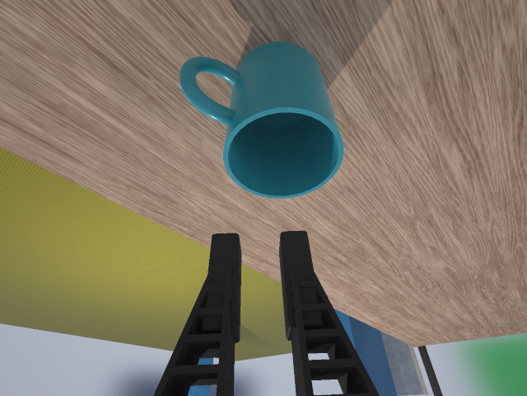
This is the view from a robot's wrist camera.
the mug distance from fingertips = 14.7cm
distance, fingertips to point (178,2) = 17.1cm
point (348,108) depth along approach from the jaw tips = 15.6cm
point (7,67) along-axis offset from the jaw tips = 16.3cm
